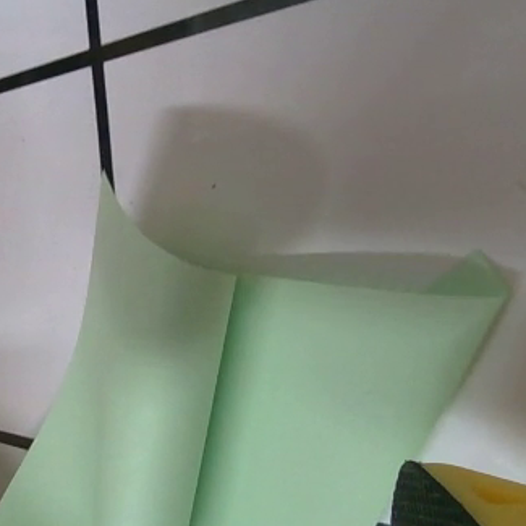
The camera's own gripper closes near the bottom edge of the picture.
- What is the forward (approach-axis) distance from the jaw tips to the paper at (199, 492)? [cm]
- about 3.4 cm
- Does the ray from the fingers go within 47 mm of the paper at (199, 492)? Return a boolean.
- true
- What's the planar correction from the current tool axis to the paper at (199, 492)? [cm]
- 0.3 cm to the right; 3.3 cm down
